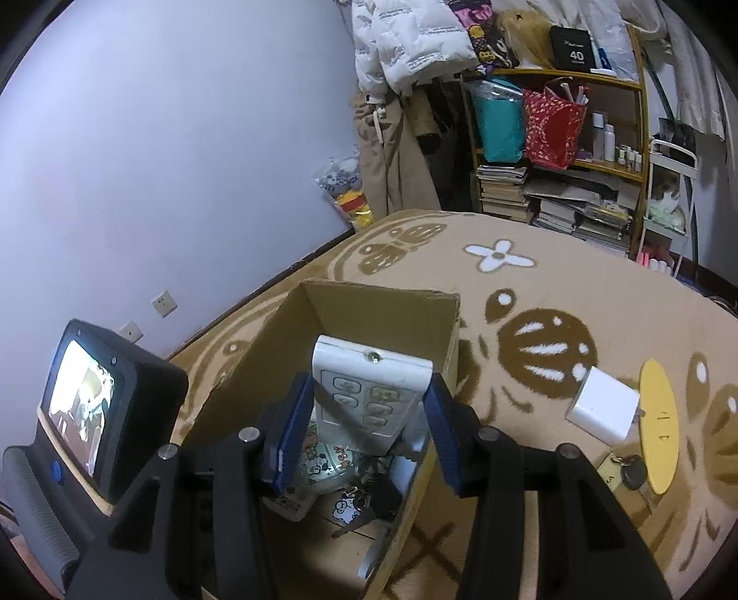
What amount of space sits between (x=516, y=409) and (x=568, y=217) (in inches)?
37.61

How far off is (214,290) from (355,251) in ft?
2.692

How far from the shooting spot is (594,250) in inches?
13.35

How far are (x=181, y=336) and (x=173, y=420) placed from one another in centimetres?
118.7

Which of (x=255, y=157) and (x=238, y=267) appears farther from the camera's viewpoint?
(x=238, y=267)

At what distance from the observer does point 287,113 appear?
3.142 feet

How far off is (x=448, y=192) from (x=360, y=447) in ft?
3.856

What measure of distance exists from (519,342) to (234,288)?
1.130 metres

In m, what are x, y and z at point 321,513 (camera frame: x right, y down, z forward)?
(-0.038, 0.170, 0.187)

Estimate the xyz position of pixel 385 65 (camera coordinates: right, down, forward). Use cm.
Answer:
(5.4, -72.5, 62.6)

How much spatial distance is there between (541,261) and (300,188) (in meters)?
1.055

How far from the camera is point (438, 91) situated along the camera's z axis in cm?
88.6

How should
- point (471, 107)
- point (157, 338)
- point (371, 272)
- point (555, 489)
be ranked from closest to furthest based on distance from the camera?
point (555, 489)
point (371, 272)
point (471, 107)
point (157, 338)

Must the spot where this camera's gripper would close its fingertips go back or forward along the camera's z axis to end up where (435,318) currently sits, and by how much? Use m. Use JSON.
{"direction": "forward", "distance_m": 0.082}

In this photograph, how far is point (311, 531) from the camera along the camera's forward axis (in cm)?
17.4

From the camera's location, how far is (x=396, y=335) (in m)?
0.244

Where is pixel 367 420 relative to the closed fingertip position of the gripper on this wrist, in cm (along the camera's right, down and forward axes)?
(-0.1, 2.1, 0.7)

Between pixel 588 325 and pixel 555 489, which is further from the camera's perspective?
pixel 588 325

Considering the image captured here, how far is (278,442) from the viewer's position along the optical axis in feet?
0.245

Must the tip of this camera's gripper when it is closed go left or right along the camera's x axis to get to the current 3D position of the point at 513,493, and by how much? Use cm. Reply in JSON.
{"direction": "right", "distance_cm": 3.5}

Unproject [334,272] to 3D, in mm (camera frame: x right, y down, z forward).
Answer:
(-56, -58, 479)

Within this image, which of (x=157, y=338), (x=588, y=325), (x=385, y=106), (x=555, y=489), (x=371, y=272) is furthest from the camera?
(x=157, y=338)

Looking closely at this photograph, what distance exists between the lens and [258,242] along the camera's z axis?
44.08 inches

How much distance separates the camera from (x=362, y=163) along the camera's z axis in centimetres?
107.3

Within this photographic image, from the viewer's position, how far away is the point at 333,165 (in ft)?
3.745

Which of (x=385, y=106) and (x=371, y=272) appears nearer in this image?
(x=371, y=272)

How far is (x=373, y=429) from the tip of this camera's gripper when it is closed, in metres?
0.033
